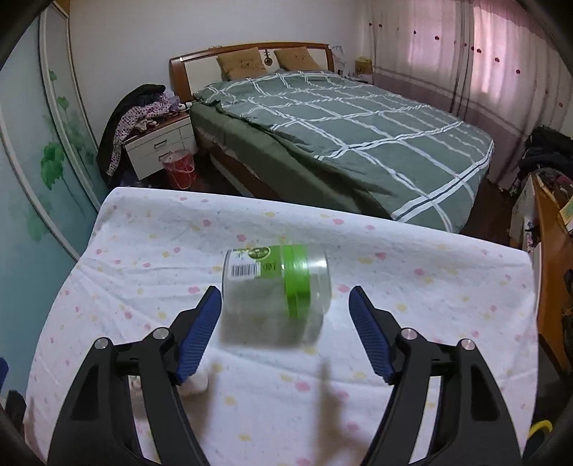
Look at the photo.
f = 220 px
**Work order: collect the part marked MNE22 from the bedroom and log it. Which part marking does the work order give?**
MNE22

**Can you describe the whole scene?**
The photo shows a bedroom with a bed against the far wall and a small nightstand beside it. In front is a surface covered with a white flowered sheet, with a rounded white and green object on it. Two dark gripper jaws reach in from the bottom of the view.

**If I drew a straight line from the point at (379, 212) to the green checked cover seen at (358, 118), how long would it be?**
It's about 29.8 inches.

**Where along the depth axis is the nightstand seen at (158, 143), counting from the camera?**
57.3 inches, roughly.

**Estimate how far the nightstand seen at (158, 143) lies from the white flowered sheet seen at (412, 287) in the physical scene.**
Straight line: 74.0 inches.

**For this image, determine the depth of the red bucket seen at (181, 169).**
Roughly 59.5 inches.

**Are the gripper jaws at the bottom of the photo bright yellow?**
No, the gripper jaws are black or dark grey.

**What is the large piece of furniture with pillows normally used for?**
It is used for sleeping or resting.

